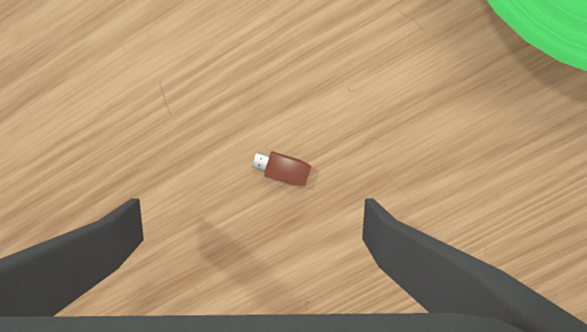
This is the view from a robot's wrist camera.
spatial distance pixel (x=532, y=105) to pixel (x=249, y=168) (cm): 14.6
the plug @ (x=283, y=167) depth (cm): 16.7
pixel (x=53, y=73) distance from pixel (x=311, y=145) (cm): 13.0
